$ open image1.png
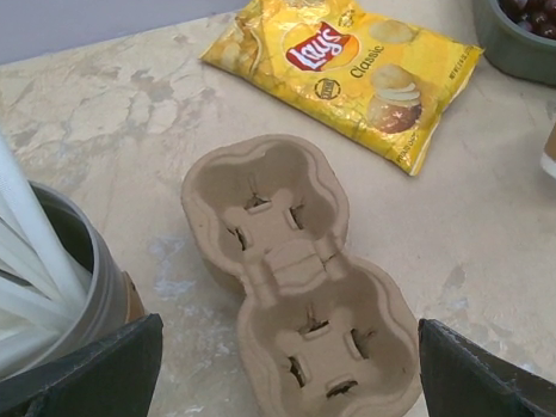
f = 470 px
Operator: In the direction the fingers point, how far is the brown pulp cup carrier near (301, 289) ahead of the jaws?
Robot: About 9.9 cm.
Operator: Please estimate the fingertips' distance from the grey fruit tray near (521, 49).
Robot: About 44.7 cm.
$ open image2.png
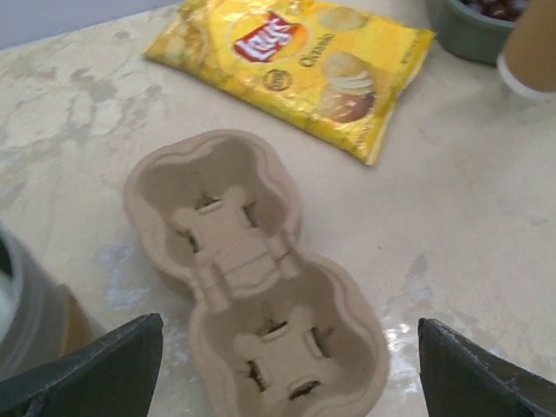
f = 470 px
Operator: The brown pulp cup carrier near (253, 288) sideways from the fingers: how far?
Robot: Left: 2.8 cm.
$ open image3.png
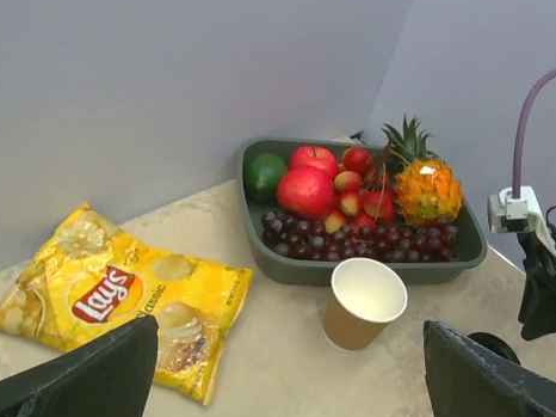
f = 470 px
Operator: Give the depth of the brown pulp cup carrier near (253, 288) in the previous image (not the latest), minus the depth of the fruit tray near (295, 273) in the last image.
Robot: -29.7 cm.
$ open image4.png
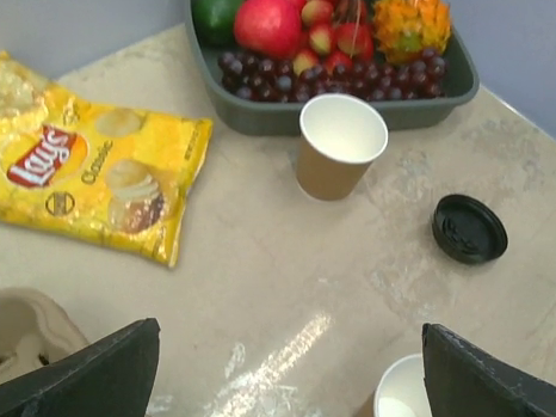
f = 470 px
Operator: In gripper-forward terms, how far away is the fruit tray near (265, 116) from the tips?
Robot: About 36.2 cm.
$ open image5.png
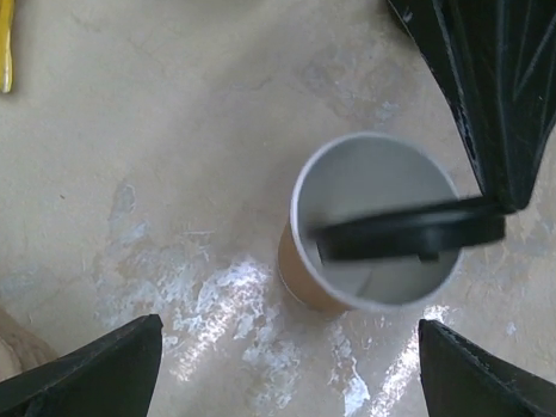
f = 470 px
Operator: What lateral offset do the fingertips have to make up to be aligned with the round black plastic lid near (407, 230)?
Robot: Right: 4.1 cm.
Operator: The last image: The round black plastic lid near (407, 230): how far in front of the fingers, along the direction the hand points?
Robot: About 3.5 cm.
